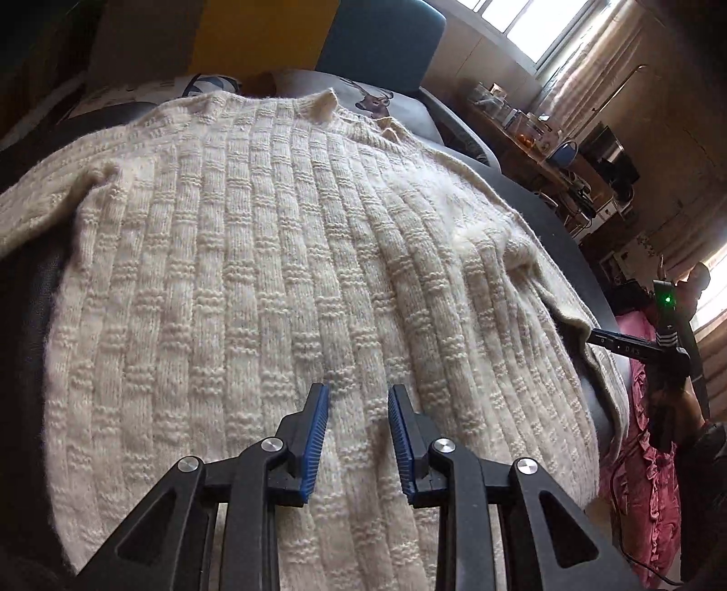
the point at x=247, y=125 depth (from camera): 20.9 centimeters
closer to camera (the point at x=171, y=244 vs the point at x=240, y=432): the point at x=240, y=432
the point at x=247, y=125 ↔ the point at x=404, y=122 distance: 58.0 centimeters
